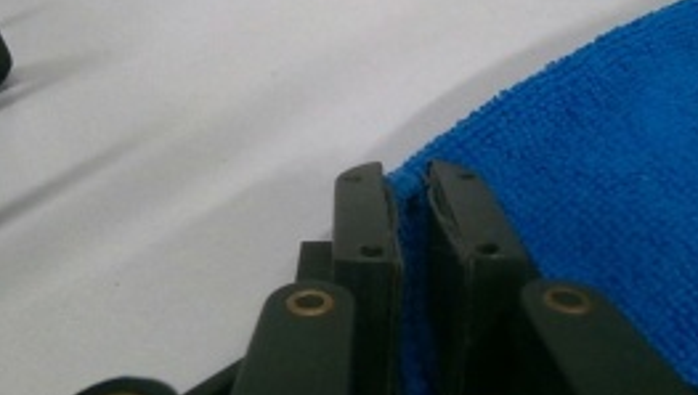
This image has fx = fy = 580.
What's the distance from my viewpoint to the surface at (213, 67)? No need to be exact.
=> 5 inches
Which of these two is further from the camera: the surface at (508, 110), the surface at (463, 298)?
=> The surface at (508, 110)
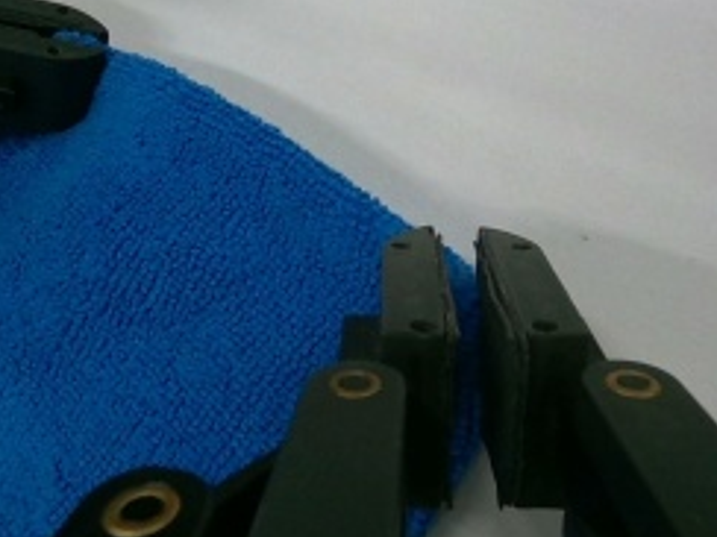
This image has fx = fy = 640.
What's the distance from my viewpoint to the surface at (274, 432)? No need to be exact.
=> 4 inches
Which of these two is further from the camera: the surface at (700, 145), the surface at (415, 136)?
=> The surface at (415, 136)
